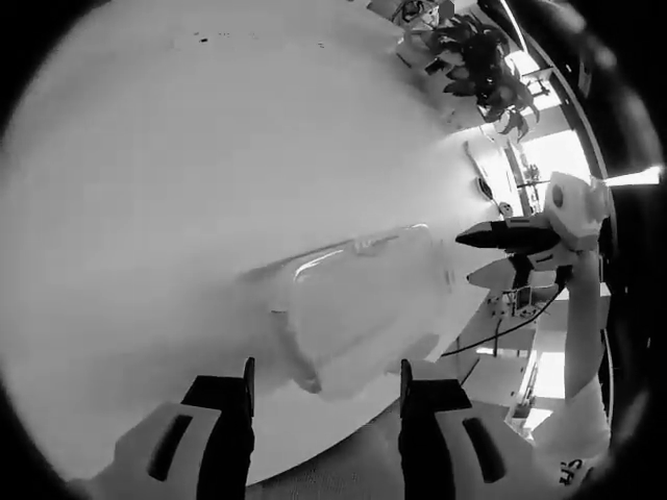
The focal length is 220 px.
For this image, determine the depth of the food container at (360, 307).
About 9.5 inches
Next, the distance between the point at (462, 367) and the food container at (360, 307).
About 98.5 inches
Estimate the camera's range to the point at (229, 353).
About 6.5 inches
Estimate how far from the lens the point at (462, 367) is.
About 75.7 inches
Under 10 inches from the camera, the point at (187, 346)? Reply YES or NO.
YES
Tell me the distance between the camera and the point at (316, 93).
About 9.5 inches
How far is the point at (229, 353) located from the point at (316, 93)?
About 12.8 inches
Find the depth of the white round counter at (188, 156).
About 6.2 inches
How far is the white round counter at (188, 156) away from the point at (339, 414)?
About 12.5 inches
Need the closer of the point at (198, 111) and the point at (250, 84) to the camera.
The point at (198, 111)
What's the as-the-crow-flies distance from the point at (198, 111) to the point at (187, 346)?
About 8.9 inches
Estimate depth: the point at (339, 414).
About 8.4 inches
